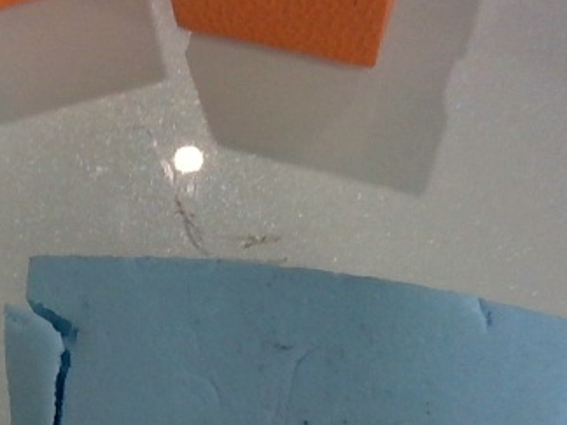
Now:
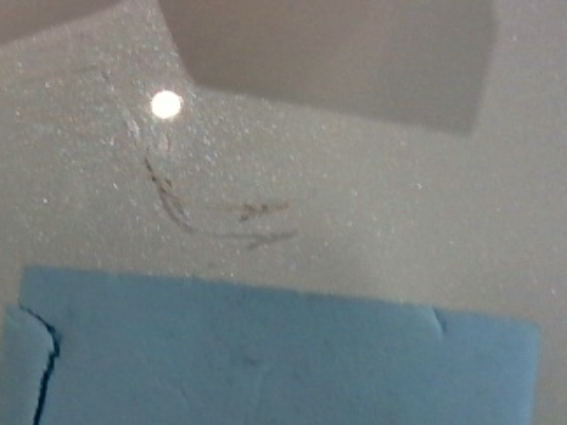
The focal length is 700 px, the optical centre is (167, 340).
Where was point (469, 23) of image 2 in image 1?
[426, 114]
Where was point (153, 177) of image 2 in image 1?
[181, 211]
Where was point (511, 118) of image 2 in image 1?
[452, 185]
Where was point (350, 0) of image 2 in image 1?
[338, 91]
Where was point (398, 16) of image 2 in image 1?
[373, 105]
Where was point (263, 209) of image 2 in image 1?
[262, 240]
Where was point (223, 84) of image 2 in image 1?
[238, 146]
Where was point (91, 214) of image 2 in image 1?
[132, 236]
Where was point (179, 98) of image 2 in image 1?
[204, 154]
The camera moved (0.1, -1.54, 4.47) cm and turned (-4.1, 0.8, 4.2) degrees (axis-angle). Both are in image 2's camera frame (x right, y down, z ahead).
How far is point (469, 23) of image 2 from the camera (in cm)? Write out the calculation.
In image 1: (426, 114)
Lens distortion: small
Corrected for the turn = (426, 114) rotated by (4.1, -0.8, -4.2) degrees = (402, 40)
Disparity in x = 402 - 469 = -67 px
Pixels from centre = 402 - 167 = 235 px
Depth = (focal length * move right - pixels from centre * move ahead) / disparity = (700 * 0.1 - 235 * 4.47) / (-67) = (70 - 1050.45) / (-67) = -980.45 / (-67) = 14.6 cm
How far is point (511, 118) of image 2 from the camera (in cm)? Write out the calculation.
In image 1: (452, 185)
Lens distortion: small
Corrected for the turn = (452, 185) rotated by (4.1, -0.8, -4.2) degrees = (432, 112)
Disparity in x = 432 - 511 = -79 px
Pixels from centre = 432 - 167 = 265 px
Depth = (focal length * move right - pixels from centre * move ahead) / disparity = (700 * 0.1 - 265 * 4.47) / (-79) = (70 - 1184.55) / (-79) = -1114.55 / (-79) = 14.1 cm
